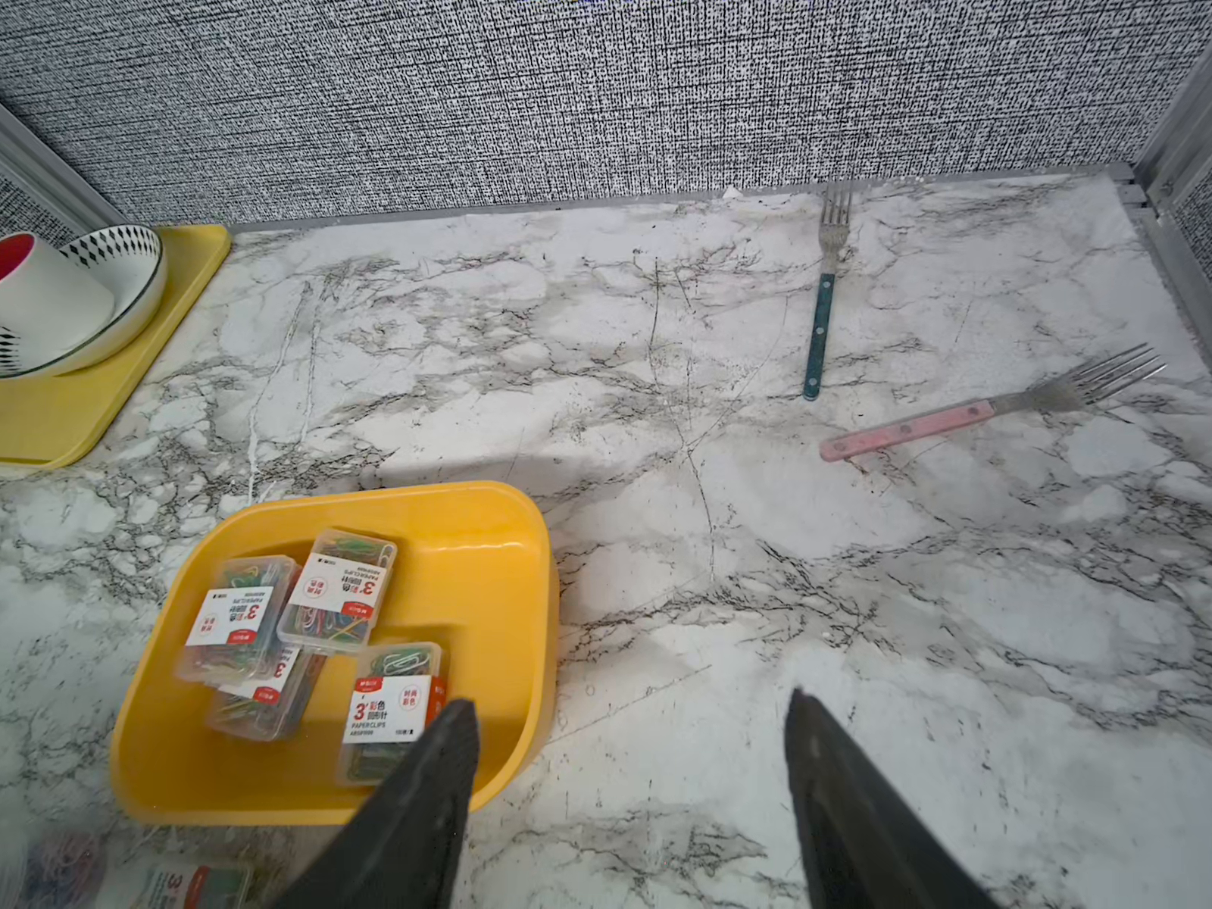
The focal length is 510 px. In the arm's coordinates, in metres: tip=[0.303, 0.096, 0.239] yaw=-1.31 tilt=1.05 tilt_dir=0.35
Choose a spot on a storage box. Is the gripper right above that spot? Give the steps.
Storage box: at (474, 566)
Going straight down, the gripper lands at: (695, 777)
Error right in the picture: about -0.148 m
Error up in the picture: about 0.119 m
Picture right, in the arm's axes = (cos(yaw), sin(yaw)) = (cos(-1.31), sin(-1.31)) = (0.258, -0.966)
Picture up, in the arm's axes = (-sin(yaw), cos(yaw)) = (0.966, 0.258)
Move = error right * picture right + error up * picture up = -0.148 * (0.258, -0.966) + 0.119 * (0.966, 0.258) = (0.077, 0.174) m
New position = tip + move = (0.303, 0.096) + (0.077, 0.174) = (0.380, 0.270) m
Distance to move = sqrt(0.077^2 + 0.174^2) = 0.190 m
Lined up (within 0.02 m)? 0.190 >= 0.02, so no
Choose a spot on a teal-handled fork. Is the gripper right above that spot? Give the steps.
Teal-handled fork: at (819, 330)
Going straight down, the gripper lands at: (695, 777)
Error right in the picture: about 0.118 m
Error up in the picture: about 0.285 m
Picture right, in the arm's axes = (cos(yaw), sin(yaw)) = (cos(-1.31), sin(-1.31)) = (0.258, -0.966)
Picture up, in the arm's axes = (-sin(yaw), cos(yaw)) = (0.966, 0.258)
Move = error right * picture right + error up * picture up = 0.118 * (0.258, -0.966) + 0.285 * (0.966, 0.258) = (0.306, -0.040) m
New position = tip + move = (0.303, 0.096) + (0.306, -0.040) = (0.609, 0.056) m
Distance to move = sqrt(0.306^2 + (-0.040)^2) = 0.309 m
Lined up (within 0.02 m)? 0.309 >= 0.02, so no
